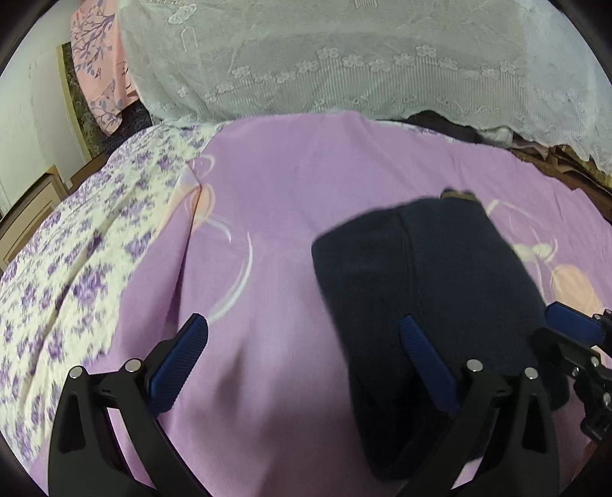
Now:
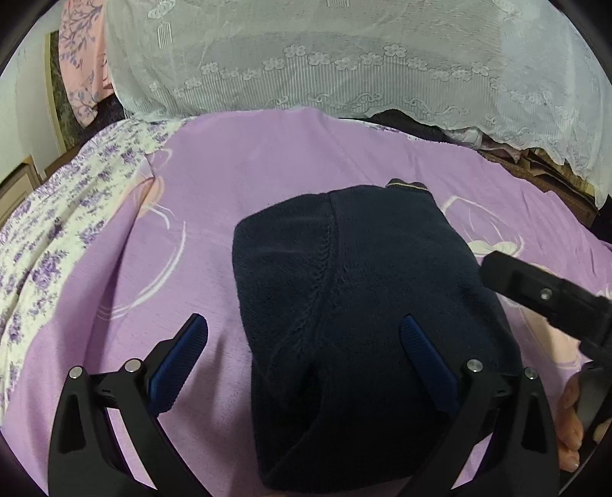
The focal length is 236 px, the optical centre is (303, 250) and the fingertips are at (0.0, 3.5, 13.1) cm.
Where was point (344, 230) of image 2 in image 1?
[416, 245]
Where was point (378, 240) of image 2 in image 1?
[448, 255]
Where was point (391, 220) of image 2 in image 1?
[455, 234]
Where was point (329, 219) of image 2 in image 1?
[402, 234]
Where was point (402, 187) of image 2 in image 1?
[456, 199]
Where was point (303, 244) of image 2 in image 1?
[384, 260]
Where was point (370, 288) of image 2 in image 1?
[447, 301]
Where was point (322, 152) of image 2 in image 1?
[372, 159]
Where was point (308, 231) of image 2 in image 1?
[386, 246]
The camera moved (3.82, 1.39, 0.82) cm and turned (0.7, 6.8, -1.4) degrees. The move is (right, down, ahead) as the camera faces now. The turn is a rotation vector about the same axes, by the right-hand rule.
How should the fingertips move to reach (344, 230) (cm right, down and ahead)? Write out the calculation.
In image 1: (416, 245)
Lens distortion: too large to triangulate
Estimated depth ≈ 16.0 cm
Right of the camera = (x - centre x) * depth / focal length = (344 - 303) * 16.0 / 236 = 2.8 cm
Down from the camera = (y - centre y) * depth / focal length = (230 - 250) * 16.0 / 236 = -1.4 cm
From the fingertips = (right, down, depth) - fingertips = (2.8, -1.4, 16.0) - (0.0, 3.5, 13.1) = (2.8, -4.9, 2.9) cm
Between the fingers? no
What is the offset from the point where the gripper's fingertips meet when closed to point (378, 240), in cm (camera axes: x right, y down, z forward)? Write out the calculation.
In image 1: (448, 255)
Lens distortion: too large to triangulate
Estimated depth ≈ 15.4 cm
Right of the camera ≈ 5.1 cm
Down from the camera ≈ -0.7 cm
From the fingertips = (right, down, depth) - fingertips = (5.1, -0.7, 15.4) - (0.0, 3.5, 13.1) = (5.1, -4.2, 2.3) cm
Between the fingers? no
